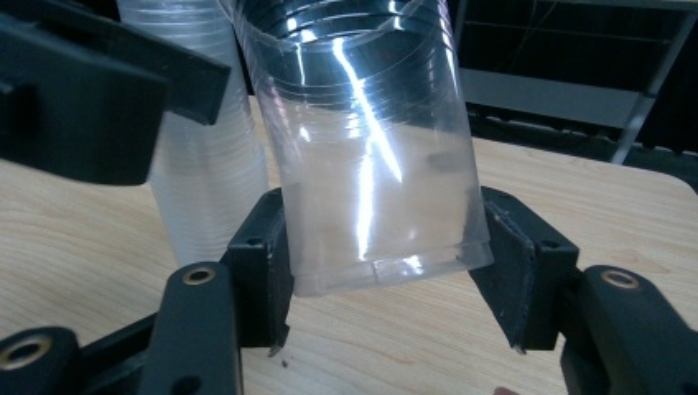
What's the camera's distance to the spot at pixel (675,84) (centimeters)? Maybe 163.7 centimeters.
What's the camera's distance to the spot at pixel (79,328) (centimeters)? Maybe 22.0 centimeters.
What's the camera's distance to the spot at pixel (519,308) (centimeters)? Maybe 7.5 centimeters.
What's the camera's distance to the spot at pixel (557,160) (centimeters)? Maybe 42.7 centimeters.
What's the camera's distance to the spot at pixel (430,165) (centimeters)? Maybe 7.8 centimeters.
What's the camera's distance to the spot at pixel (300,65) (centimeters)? Maybe 7.6 centimeters.
